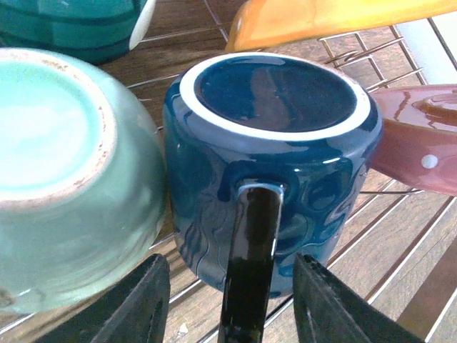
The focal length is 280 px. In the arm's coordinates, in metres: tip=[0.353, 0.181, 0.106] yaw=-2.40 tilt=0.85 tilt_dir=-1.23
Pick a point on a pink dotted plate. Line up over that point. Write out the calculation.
Pink dotted plate: pixel (416, 153)
Going straight down, the gripper lands at: (231, 272)
Gap right in the image ≈ 0.076 m
Gap up in the image ≈ 0.048 m
Image right, in the arm's axes = (cos(yaw), sin(yaw)) = (cos(-2.40), sin(-2.40)) = (-0.737, -0.675)
Image up, in the arm's axes = (-sin(yaw), cos(yaw)) = (0.675, -0.737)
Move = gap right × image right + gap up × image up = 0.076 × (-0.737, -0.675) + 0.048 × (0.675, -0.737) = (-0.024, -0.087) m
New position = tip + move = (0.353, 0.181) + (-0.024, -0.087) = (0.329, 0.094) m
Distance to move = √((-0.024)² + (-0.087)²) = 0.090 m
Lined up already (within 0.02 m)? 0.090 ≥ 0.02, so no
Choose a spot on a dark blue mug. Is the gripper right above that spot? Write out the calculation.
Dark blue mug: pixel (273, 135)
Going straight down, the gripper lands at: (231, 272)
Gap right in the image ≈ 0.001 m
Gap up in the image ≈ 0.038 m
Image right, in the arm's axes = (cos(yaw), sin(yaw)) = (cos(-2.40), sin(-2.40)) = (-0.737, -0.675)
Image up, in the arm's axes = (-sin(yaw), cos(yaw)) = (0.675, -0.737)
Move = gap right × image right + gap up × image up = 0.001 × (-0.737, -0.675) + 0.038 × (0.675, -0.737) = (0.025, -0.029) m
New position = tip + move = (0.353, 0.181) + (0.025, -0.029) = (0.378, 0.152) m
Distance to move = √(0.025² + (-0.029)²) = 0.038 m
Lined up (within 0.02 m)? 0.038 ≥ 0.02, so no
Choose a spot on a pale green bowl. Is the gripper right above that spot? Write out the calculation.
Pale green bowl: pixel (83, 167)
Going straight down, the gripper lands at: (231, 272)
Gap right in the image ≈ -0.051 m
Gap up in the image ≈ 0.030 m
Image right, in the arm's axes = (cos(yaw), sin(yaw)) = (cos(-2.40), sin(-2.40)) = (-0.737, -0.675)
Image up, in the arm's axes = (-sin(yaw), cos(yaw)) = (0.675, -0.737)
Move = gap right × image right + gap up × image up = -0.051 × (-0.737, -0.675) + 0.030 × (0.675, -0.737) = (0.058, 0.012) m
New position = tip + move = (0.353, 0.181) + (0.058, 0.012) = (0.411, 0.193) m
Distance to move = √(0.058² + 0.012²) = 0.059 m
Lined up (within 0.02 m)? 0.059 ≥ 0.02, so no
